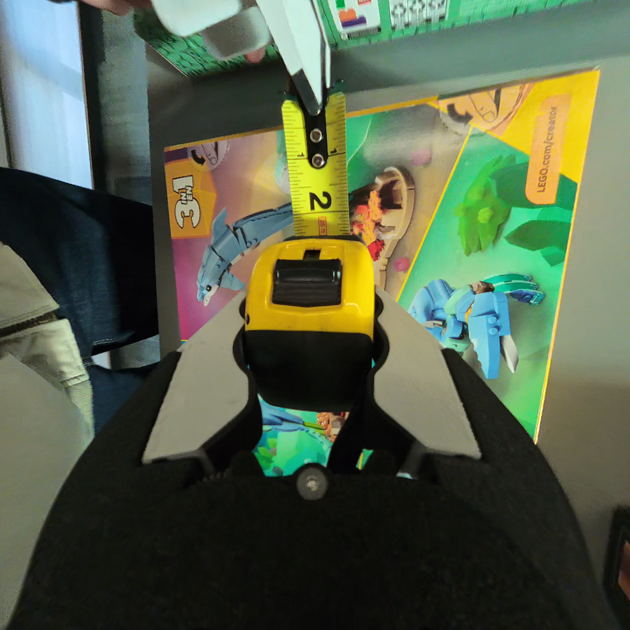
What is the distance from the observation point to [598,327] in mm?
177

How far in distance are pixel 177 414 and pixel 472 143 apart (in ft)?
0.579

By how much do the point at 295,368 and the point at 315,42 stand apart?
0.429 ft

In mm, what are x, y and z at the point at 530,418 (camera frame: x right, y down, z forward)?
(121, 58, 149)

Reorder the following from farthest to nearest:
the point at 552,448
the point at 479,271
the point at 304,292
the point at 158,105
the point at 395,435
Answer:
the point at 158,105, the point at 552,448, the point at 479,271, the point at 304,292, the point at 395,435

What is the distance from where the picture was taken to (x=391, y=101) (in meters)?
0.196

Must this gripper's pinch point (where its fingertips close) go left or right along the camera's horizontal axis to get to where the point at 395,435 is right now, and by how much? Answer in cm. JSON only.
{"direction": "right", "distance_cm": 2.1}

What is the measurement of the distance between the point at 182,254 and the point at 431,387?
207 mm

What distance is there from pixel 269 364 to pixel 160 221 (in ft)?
0.903

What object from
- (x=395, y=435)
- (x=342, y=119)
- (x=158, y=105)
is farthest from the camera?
(x=158, y=105)

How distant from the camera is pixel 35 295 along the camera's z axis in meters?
0.248

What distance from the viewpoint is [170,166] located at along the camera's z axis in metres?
0.204

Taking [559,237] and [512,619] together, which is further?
[559,237]

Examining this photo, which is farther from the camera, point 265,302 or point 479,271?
point 479,271

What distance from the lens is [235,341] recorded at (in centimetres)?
9.4

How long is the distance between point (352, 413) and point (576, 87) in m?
0.176

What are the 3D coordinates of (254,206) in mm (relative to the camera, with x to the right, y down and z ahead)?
(-42, -75, 183)

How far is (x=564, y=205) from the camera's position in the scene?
12.8 centimetres

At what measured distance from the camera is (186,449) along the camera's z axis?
0.201 ft

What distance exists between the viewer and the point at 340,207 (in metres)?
0.131

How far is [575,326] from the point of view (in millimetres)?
181

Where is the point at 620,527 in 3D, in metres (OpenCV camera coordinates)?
(0.216, 0.150, 0.186)

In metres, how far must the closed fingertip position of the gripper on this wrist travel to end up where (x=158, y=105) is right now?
0.281

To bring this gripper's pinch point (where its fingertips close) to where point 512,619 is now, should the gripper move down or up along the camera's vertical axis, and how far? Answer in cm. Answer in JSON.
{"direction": "down", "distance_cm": 5.8}

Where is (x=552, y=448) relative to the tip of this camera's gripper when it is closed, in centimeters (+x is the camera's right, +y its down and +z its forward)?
(17.9, 11.5, 4.7)

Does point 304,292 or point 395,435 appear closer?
point 395,435

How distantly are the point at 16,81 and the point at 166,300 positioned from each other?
1.827 meters
